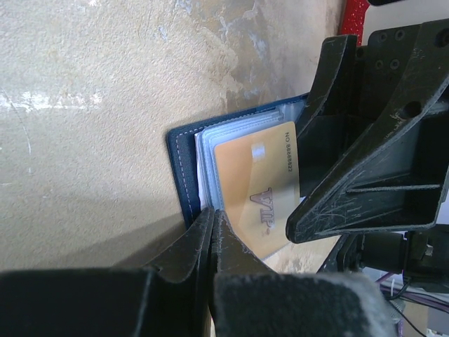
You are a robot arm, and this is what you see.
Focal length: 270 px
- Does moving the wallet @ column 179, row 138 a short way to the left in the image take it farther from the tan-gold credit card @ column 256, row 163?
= yes
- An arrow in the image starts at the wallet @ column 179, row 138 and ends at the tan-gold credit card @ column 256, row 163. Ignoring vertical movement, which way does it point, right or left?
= right
